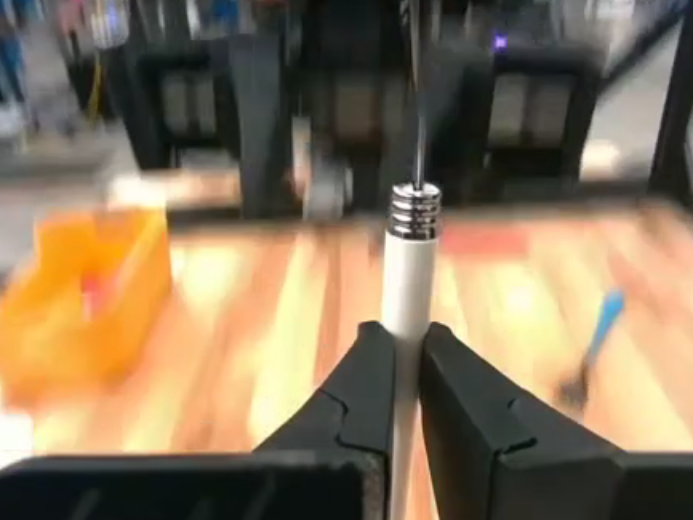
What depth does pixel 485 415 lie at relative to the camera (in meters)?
0.067

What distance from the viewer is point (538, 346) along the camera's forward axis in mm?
432

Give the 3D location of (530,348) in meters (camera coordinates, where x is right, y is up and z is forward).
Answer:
(0.154, -0.074, 0.431)

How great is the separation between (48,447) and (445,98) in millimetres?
385

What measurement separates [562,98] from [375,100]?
0.244 ft

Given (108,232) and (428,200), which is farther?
(108,232)

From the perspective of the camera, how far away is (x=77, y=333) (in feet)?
1.319

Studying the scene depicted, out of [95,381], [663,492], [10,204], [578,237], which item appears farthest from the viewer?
[10,204]

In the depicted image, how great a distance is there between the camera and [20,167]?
3549mm

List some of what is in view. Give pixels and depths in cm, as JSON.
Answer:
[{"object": "white handle", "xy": [400, 330], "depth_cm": 9.7}, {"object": "ribbed metal collar", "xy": [413, 208], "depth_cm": 9.3}]

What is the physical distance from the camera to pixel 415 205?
9.3 cm

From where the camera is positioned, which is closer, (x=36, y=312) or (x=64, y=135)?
(x=36, y=312)

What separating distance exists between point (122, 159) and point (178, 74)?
3.703 meters

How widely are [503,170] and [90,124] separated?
451.9 cm

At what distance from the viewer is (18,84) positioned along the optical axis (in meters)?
4.160

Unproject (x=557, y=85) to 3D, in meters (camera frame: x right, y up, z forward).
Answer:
(0.082, 0.068, 0.199)

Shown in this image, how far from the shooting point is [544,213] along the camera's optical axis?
2.049 ft

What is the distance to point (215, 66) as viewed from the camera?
8.01 inches
